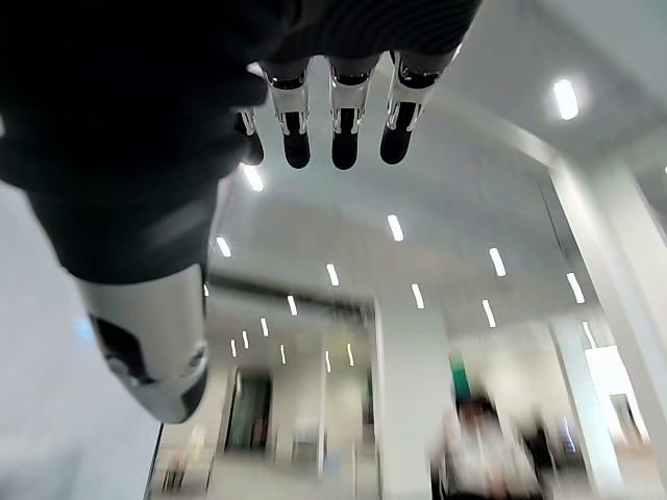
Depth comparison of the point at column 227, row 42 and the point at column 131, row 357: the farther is the point at column 131, row 357.
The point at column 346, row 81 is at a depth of 10.4 cm.
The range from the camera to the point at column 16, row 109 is 4.1 cm.
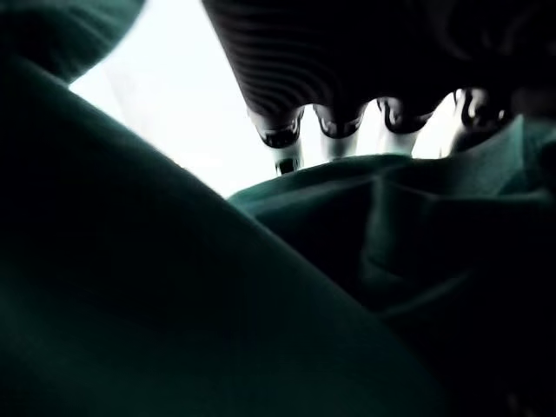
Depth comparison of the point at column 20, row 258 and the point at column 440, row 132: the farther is the point at column 440, row 132.
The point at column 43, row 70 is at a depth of 6.5 cm.
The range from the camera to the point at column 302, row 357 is 6.1 cm.
